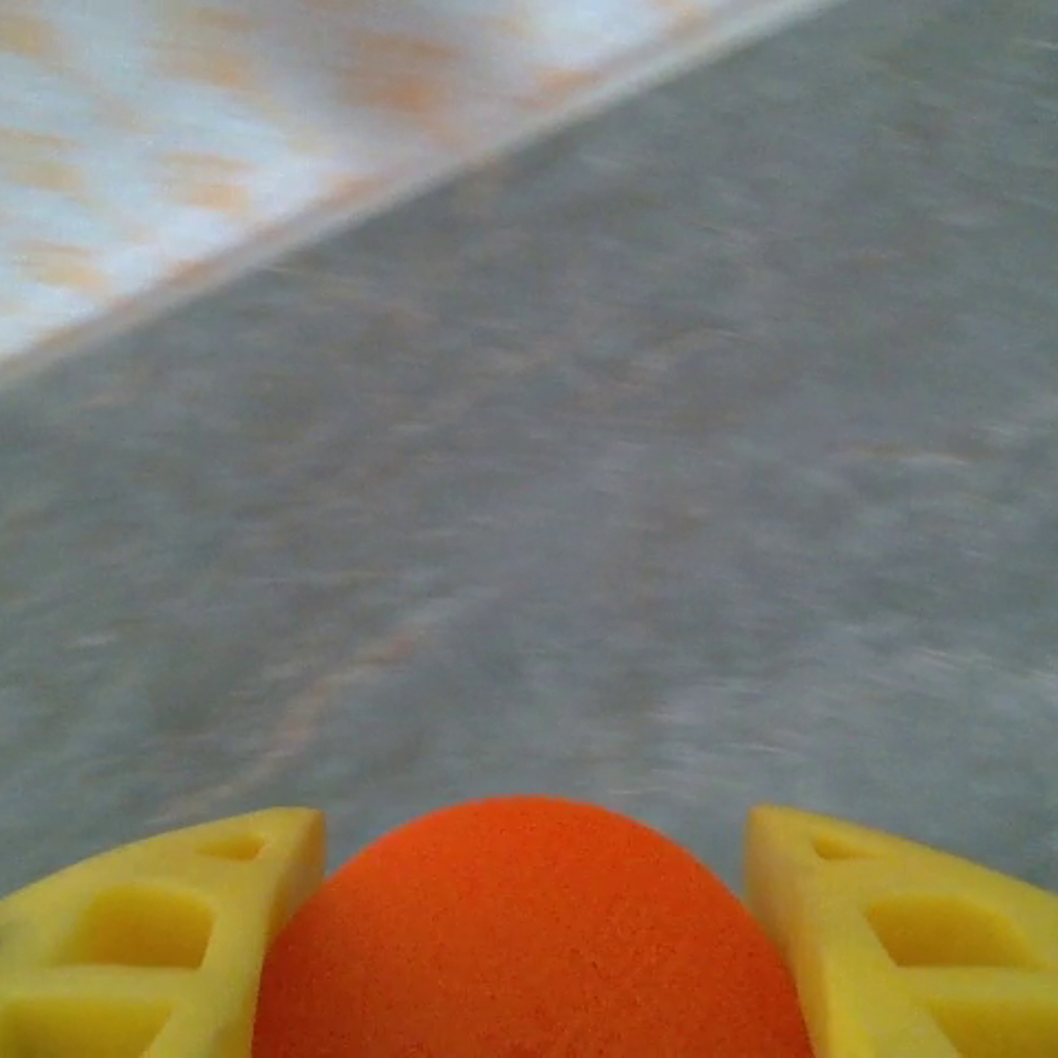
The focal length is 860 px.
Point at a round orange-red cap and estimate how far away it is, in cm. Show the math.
Position in the image: (508, 926)
Edge pixels: (285, 927), (757, 927)
Size in pixels = 757 - 285 = 472 px
Real size ~ 4.1 cm
Depth = focal length * real size / size in pixels = 860 * 4.1 / 472 = 7.5 cm
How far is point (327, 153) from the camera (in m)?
0.490
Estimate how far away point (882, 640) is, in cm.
27.2
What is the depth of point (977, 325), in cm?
28.9
